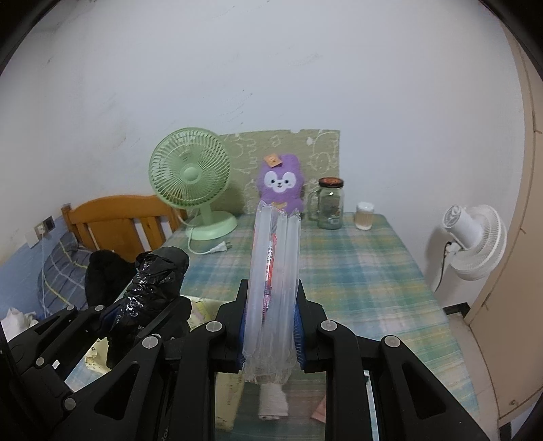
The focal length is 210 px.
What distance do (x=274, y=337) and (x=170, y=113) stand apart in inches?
29.67

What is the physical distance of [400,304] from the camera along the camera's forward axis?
0.326m

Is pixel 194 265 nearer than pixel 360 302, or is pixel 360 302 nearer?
pixel 360 302

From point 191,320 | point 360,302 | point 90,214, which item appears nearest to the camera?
point 191,320

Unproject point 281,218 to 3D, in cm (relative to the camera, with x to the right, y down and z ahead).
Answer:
(0.7, -0.9, 12.8)

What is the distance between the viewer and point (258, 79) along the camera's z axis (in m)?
0.506

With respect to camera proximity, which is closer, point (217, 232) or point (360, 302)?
point (360, 302)

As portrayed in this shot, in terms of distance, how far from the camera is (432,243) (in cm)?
69.5

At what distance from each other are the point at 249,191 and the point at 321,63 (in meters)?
0.487

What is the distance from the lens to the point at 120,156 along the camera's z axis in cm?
65.7

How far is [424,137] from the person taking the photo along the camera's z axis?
0.513m

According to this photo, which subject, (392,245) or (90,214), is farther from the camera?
(90,214)

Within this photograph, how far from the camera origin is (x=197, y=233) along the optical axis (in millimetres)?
606

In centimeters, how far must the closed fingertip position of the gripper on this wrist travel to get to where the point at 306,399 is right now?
20.4

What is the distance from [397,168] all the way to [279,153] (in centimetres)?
40.3

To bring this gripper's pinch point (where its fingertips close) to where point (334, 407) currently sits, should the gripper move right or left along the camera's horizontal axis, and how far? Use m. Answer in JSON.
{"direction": "right", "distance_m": 0.016}

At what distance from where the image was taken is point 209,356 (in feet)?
0.204

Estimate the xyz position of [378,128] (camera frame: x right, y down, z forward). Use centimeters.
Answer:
(34.4, -33.2, 53.5)

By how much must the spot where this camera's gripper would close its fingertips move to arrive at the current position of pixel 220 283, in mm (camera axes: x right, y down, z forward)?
(-107, 69, 302)

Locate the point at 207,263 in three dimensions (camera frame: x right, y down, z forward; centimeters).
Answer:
(-15.5, 7.4, 49.6)

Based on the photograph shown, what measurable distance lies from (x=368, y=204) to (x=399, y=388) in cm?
59.8

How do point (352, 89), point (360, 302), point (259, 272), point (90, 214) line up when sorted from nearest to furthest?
1. point (259, 272)
2. point (360, 302)
3. point (352, 89)
4. point (90, 214)

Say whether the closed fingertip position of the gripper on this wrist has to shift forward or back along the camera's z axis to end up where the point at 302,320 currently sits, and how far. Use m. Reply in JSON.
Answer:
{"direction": "back", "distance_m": 0.048}

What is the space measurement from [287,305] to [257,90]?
25.10 inches

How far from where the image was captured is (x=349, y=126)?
54.9 centimetres

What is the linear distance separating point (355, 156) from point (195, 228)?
553 millimetres

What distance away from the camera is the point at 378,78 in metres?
0.449
